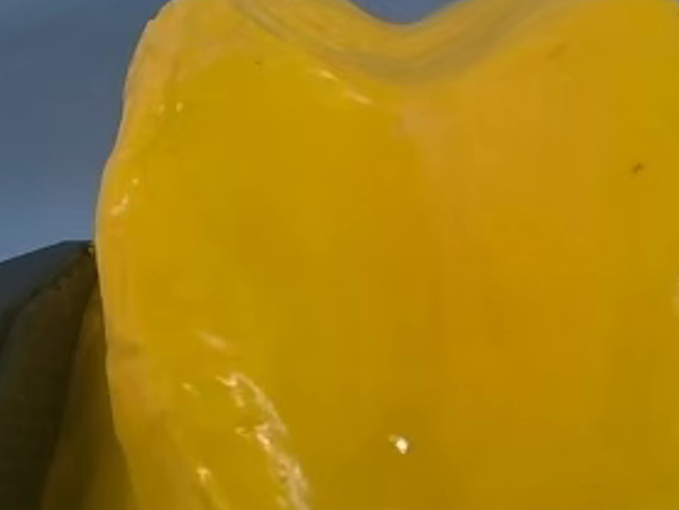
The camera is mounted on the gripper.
Question: From the camera, how far is the spot at (471, 337) in millimeters? A rough figure will do. Answer in JSON.
Answer: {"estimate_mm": 61}

Question: From the camera, how far is the spot at (498, 471) in millimeters? A rough figure will do. Answer in JSON.
Answer: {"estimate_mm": 59}

Question: From the camera, how far is the spot at (653, 87) in millimeters? A rough figure will do. Answer in JSON.
Answer: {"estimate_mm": 70}

